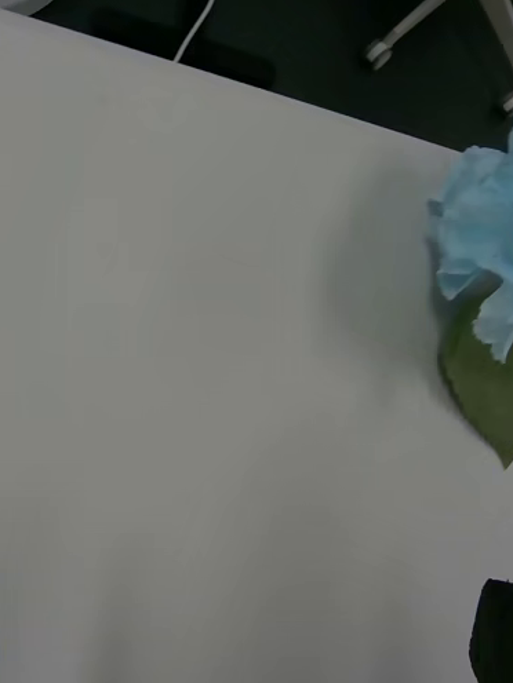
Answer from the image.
<question>Guess how far the point at x=324, y=205 is from the lens. I need it in centimeters. No need to be exact.</question>
<answer>27 centimetres.</answer>
<question>How much extra depth does the point at x=258, y=473 have over the point at x=91, y=595 (centimeters)? No need to be exact.</question>
<answer>3 centimetres.</answer>
<question>As seen in the photo, which lies farther from the camera: the point at x=11, y=343 or the point at x=195, y=53?</question>
<answer>The point at x=195, y=53.</answer>
<question>For this image, determine the depth of the point at x=139, y=81. I need it in centimeters. No need to be exact.</question>
<answer>25 centimetres.</answer>
<question>How far is the point at x=324, y=205 from the point at x=91, y=595 (centimeters)? No need to be exact.</question>
<answer>20 centimetres.</answer>
